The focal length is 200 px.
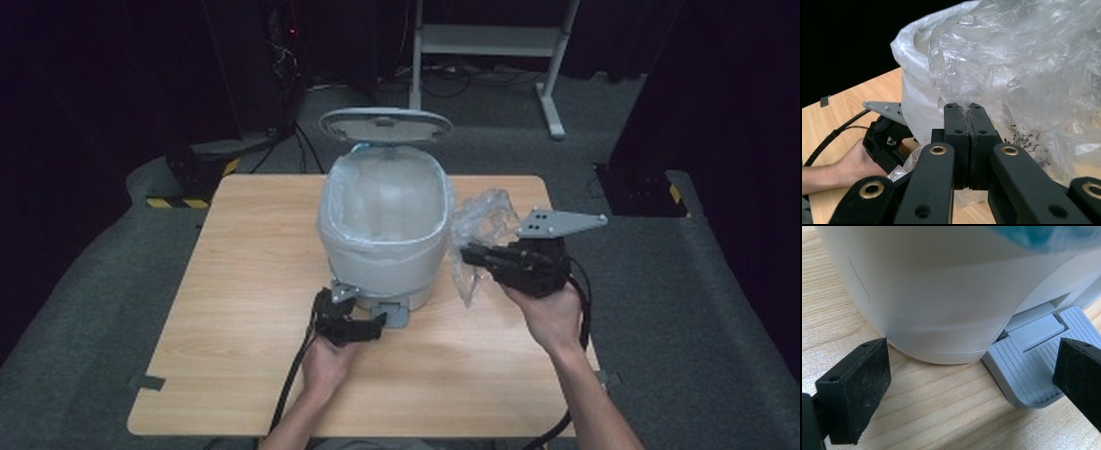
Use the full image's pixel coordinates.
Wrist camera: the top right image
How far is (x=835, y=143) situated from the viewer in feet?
1.463

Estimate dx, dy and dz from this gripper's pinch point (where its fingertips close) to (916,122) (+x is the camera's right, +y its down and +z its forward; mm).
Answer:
(-48, 7, 133)

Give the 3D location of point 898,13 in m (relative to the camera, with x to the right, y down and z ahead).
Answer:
(-0.307, -0.573, 1.165)

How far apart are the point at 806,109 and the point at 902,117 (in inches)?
16.17

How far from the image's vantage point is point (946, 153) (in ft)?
0.235

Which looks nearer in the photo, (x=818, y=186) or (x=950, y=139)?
(x=950, y=139)

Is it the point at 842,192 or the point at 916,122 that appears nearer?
the point at 916,122

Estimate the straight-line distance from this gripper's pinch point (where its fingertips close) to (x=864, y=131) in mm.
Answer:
410

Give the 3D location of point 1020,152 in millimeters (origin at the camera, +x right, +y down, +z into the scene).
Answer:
(25, 15, 74)

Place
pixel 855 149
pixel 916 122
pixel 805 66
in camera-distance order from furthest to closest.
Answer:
pixel 805 66
pixel 855 149
pixel 916 122

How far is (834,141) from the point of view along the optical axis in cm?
45.1

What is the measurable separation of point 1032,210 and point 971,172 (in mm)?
37

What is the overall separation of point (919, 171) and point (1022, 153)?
3.7cm

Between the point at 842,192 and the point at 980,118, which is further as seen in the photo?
the point at 842,192

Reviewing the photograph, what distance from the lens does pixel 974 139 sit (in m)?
0.082

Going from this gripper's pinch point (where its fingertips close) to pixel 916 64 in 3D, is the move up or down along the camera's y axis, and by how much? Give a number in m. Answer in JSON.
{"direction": "up", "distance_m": 0.051}

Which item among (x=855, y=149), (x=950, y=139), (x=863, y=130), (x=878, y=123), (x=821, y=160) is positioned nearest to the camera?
(x=950, y=139)

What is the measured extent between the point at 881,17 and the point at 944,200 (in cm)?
127.9

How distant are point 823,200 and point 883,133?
0.175 meters

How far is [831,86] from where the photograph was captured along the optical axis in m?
1.268

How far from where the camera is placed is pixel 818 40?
3.450 feet

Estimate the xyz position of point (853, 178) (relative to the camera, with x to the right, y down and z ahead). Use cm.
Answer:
(-16.2, 10.8, 32.7)

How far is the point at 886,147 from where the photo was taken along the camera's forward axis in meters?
0.312

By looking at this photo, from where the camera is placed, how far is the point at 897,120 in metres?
0.292

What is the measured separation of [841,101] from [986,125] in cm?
56.6

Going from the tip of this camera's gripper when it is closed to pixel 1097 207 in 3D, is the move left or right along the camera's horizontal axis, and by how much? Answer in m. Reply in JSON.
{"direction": "right", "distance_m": 0.031}

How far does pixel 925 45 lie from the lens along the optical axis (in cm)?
27.2
